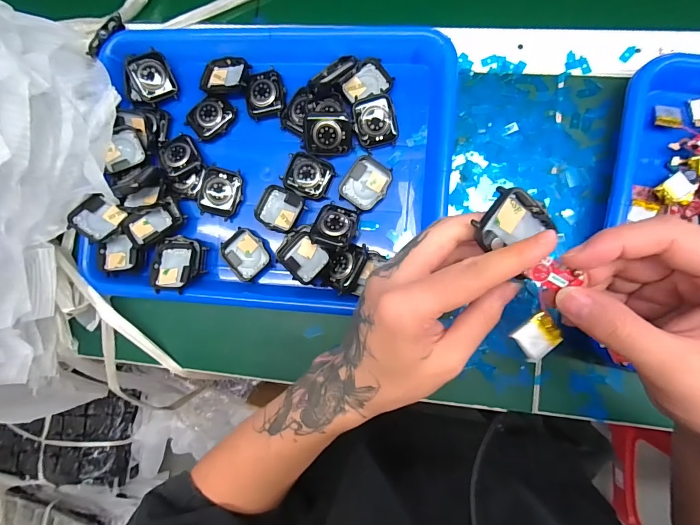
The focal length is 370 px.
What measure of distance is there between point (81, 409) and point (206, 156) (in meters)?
0.882

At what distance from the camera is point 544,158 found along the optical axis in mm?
324

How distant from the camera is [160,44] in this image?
35.4cm

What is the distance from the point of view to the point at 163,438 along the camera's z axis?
0.994 m

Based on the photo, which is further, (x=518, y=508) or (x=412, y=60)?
(x=412, y=60)

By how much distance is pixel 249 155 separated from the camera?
34.9 cm

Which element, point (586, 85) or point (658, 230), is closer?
point (658, 230)

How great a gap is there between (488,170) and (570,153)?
70 mm

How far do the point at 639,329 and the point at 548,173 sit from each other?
0.630 feet

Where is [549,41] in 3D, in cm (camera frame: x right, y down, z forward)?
(17.9, -19.9, 33.0)

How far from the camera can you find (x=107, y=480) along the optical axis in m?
0.897

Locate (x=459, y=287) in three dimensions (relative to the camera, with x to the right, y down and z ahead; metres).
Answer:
(0.054, 0.012, 0.180)

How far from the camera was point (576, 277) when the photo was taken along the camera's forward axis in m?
0.188

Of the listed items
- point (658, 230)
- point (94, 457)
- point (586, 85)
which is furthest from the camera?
point (94, 457)

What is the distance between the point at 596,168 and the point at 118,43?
1.467 ft

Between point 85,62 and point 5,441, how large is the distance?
107.1 centimetres

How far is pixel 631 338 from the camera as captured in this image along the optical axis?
171 mm

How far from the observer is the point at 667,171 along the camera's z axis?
0.299 m

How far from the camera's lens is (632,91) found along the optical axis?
0.292m

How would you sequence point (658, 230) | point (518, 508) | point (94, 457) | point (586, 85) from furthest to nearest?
point (94, 457), point (586, 85), point (518, 508), point (658, 230)

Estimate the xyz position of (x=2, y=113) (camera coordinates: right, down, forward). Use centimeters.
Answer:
(-26.9, -11.5, 28.4)

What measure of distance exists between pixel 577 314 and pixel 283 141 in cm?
27.7

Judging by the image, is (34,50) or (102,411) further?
(102,411)
